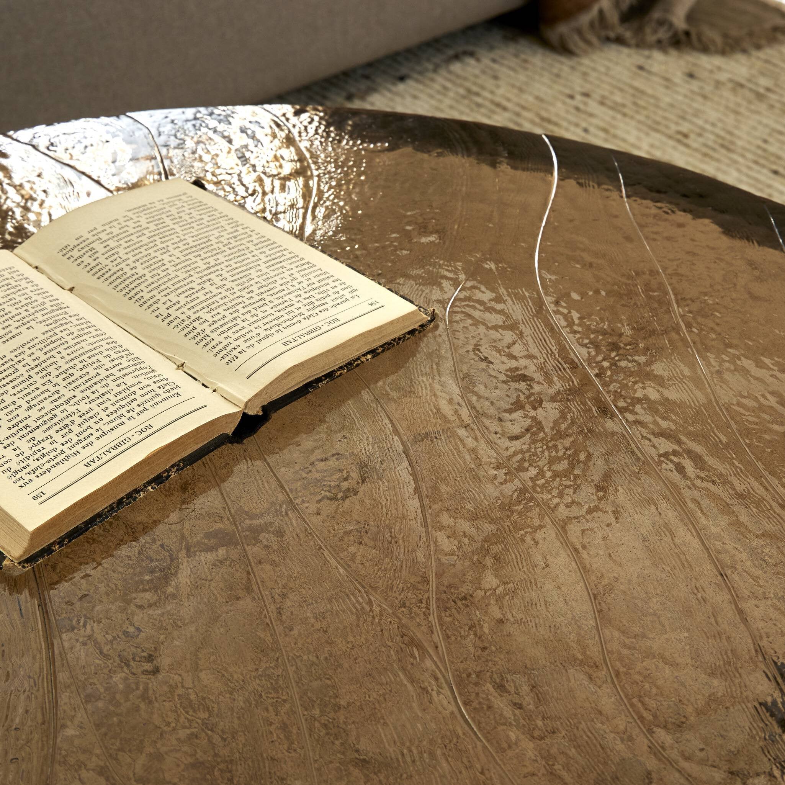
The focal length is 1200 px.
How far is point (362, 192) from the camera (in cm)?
68.5
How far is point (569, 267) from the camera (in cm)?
63.9
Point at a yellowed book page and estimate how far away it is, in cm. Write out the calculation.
Position in the image: (210, 283)
Opposite edges: (37, 233), (411, 311)
Size in the image = sqrt((411 - 37)^2 + (311 - 233)^2) = 382 px
True size: about 19.0 cm
Depth = focal length * true size / size in the image = 1200 * 19.0 / 382 = 59.7 cm
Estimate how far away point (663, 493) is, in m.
0.531
